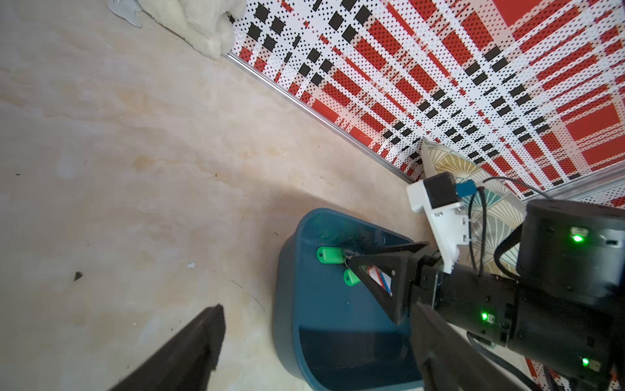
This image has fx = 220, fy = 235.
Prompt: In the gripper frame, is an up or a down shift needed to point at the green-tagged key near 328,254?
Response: You'd move down.

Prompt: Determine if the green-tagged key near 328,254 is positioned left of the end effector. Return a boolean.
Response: false

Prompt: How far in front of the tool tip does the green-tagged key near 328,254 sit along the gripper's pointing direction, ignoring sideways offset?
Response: Still 6.8 inches.

